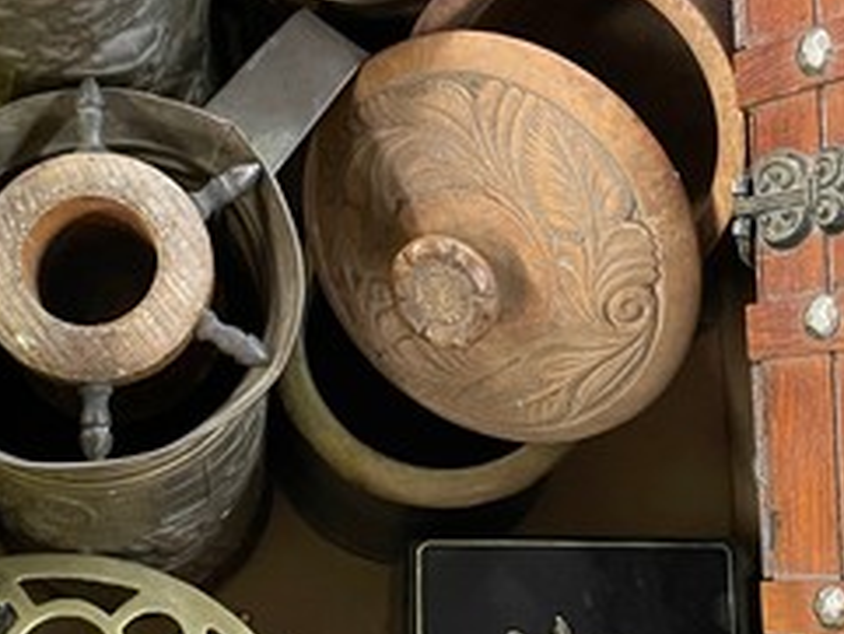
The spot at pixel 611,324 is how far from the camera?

Approx. 85.6 centimetres.

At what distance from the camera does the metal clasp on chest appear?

Approx. 78.5 centimetres.

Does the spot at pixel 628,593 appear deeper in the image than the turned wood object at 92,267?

Yep.

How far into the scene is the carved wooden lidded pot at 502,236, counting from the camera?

Approx. 86.1 centimetres.

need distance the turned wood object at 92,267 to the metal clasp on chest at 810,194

Approx. 20.2 centimetres.

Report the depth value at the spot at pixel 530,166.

Approx. 84.8 centimetres.

